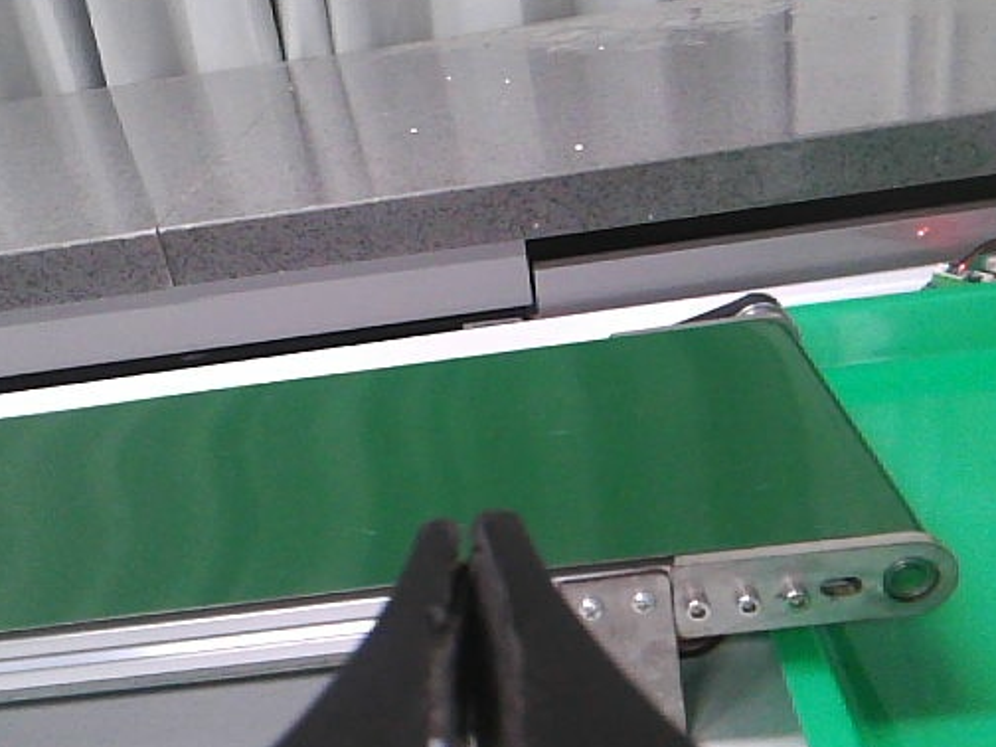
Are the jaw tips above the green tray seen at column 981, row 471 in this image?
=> No.
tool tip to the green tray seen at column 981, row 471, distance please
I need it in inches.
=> Close to 14.6 inches.
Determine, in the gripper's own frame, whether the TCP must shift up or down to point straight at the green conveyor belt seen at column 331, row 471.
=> Move the gripper down.
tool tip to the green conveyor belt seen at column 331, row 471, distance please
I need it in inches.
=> Close to 10.2 inches.
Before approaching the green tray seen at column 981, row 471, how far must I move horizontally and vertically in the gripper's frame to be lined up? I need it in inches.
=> Shift 8.5 inches right and 5.2 inches down.
